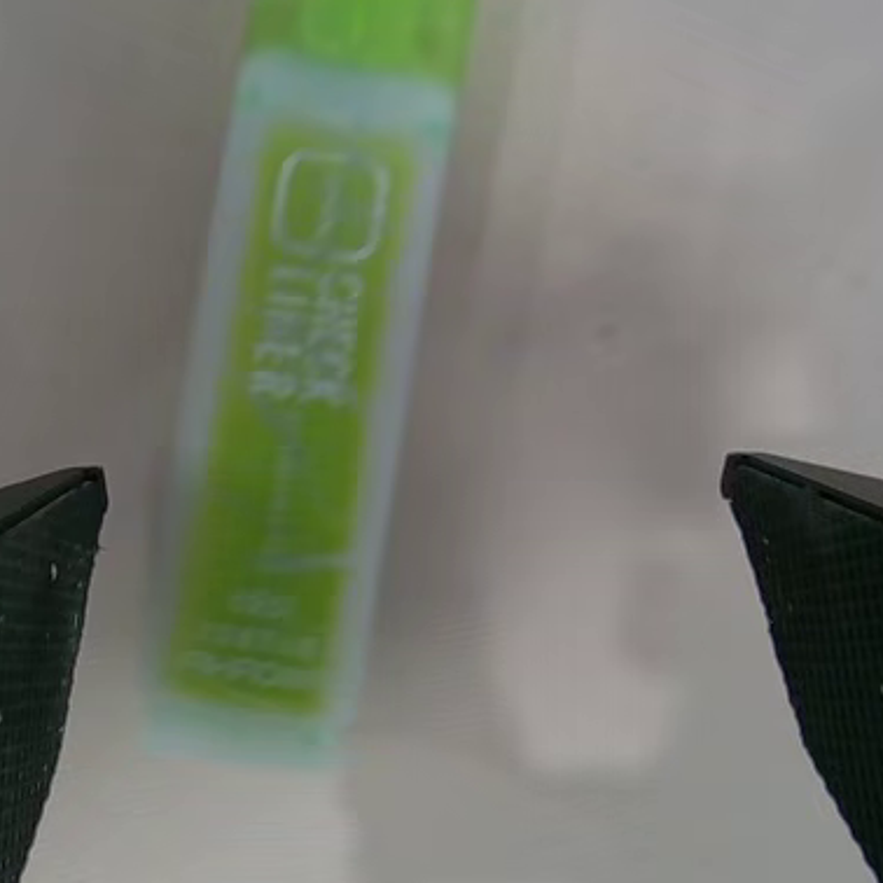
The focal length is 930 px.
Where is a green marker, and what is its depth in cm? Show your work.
Location: (339, 138)
Opposite edges: (206, 277), (418, 313)
Apparent span = sqrt((418 - 206)^2 + (313 - 277)^2) = 215 px
Actual span ≈ 2.3 cm
Distance = focal length * actual span / apparent span = 930 * 2.3 / 215 = 9.9 cm
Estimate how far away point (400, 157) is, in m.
0.096
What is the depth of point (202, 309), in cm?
10.0
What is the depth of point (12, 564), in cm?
7.6
